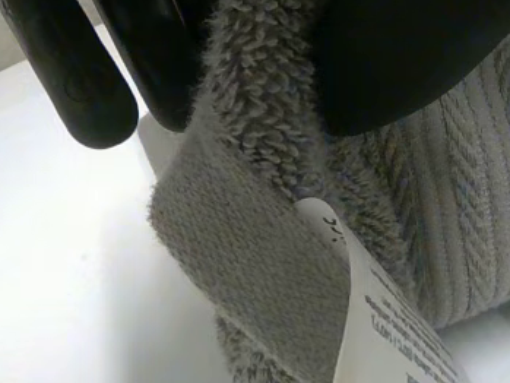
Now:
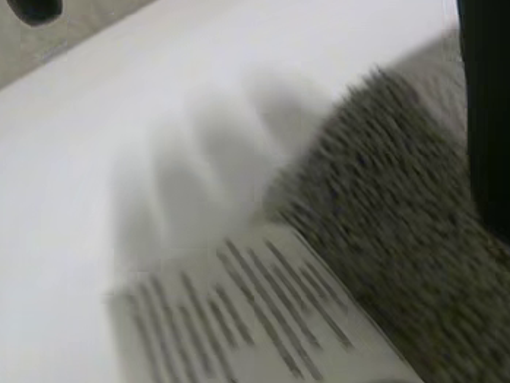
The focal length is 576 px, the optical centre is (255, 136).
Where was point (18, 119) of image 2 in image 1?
[25, 90]
